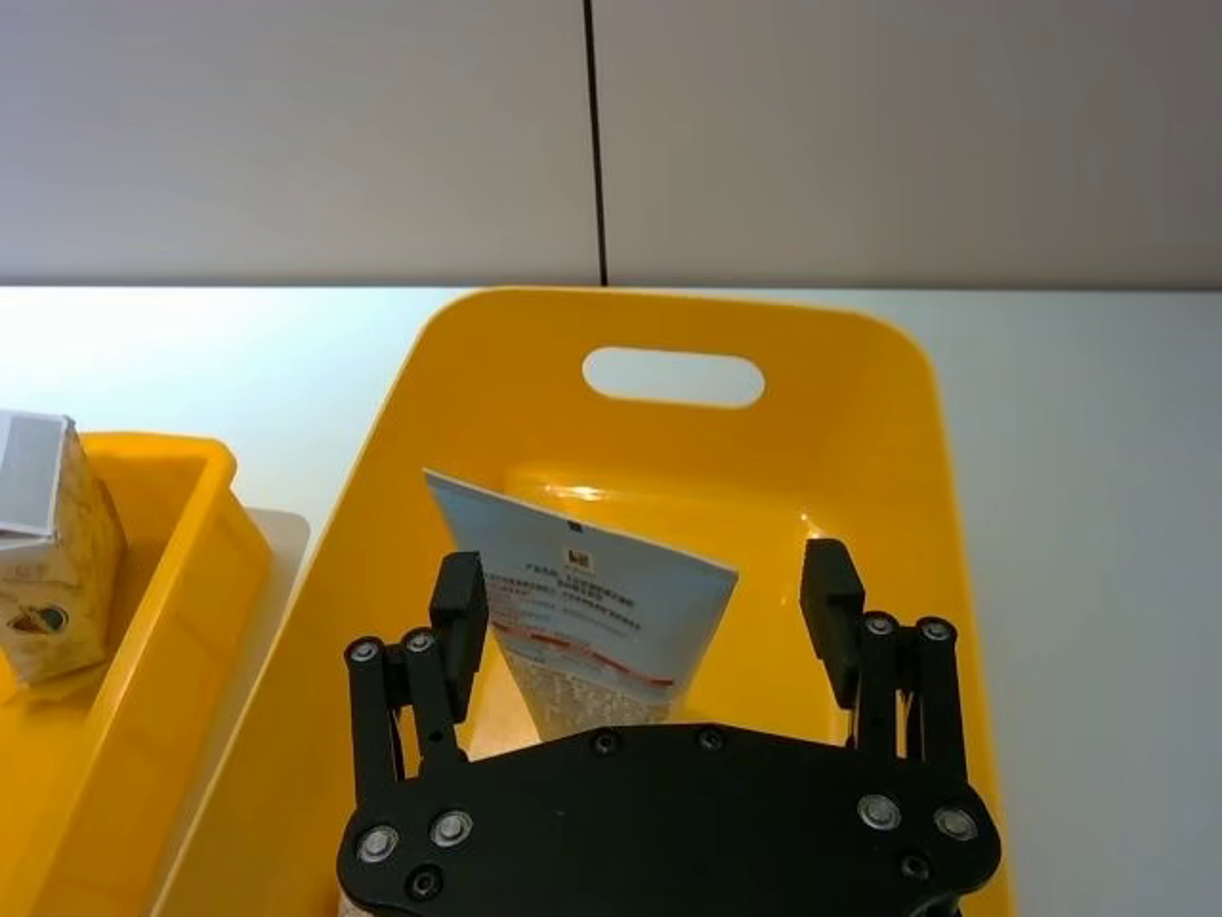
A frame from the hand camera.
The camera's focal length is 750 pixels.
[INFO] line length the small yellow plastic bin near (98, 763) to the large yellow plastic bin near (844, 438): 32cm
